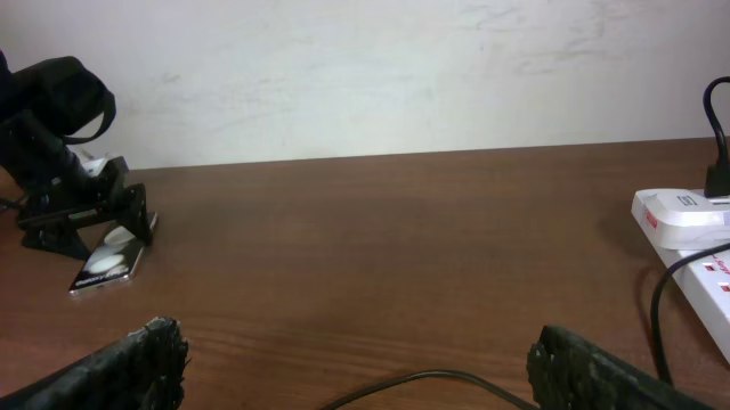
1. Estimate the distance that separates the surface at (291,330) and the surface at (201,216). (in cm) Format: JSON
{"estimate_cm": 30.0}
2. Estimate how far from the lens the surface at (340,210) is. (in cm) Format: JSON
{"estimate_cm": 50.0}
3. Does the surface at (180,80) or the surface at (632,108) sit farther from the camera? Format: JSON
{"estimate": "surface at (180,80)"}
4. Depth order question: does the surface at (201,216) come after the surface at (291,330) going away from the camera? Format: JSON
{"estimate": true}
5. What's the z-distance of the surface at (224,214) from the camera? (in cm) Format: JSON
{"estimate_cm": 54.1}
